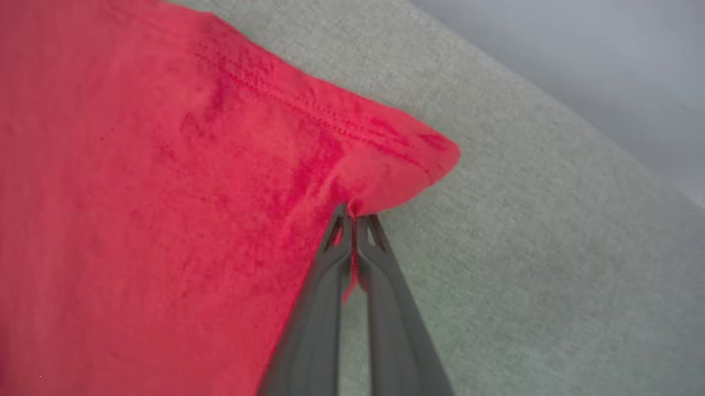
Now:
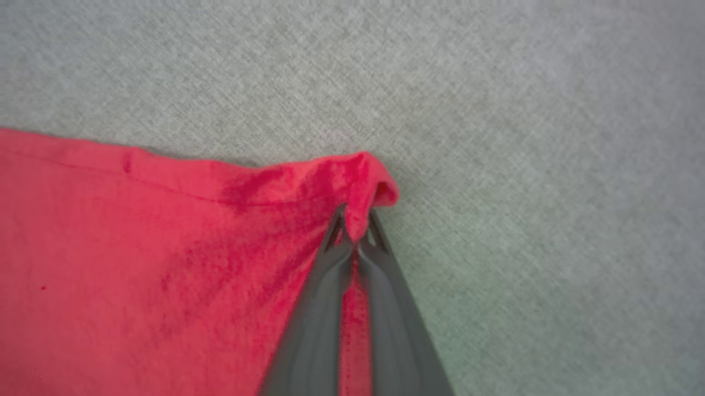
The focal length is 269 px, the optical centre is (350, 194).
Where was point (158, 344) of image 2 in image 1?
out of view
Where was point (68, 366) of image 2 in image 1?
out of view
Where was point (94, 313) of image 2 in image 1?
out of view
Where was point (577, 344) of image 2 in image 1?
out of view
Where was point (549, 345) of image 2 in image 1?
out of view
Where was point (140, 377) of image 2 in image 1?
out of view
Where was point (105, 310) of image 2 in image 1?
out of view
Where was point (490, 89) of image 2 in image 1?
hidden
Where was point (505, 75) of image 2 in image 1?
hidden
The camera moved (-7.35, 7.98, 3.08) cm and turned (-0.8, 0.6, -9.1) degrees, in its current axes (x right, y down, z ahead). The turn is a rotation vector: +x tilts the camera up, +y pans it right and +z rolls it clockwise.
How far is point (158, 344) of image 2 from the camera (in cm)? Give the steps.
Match in image 1: out of view, so can't triangulate
Depth ~ 8.9 cm
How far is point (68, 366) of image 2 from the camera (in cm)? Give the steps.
Match in image 1: out of view, so can't triangulate
Depth ~ 8.8 cm
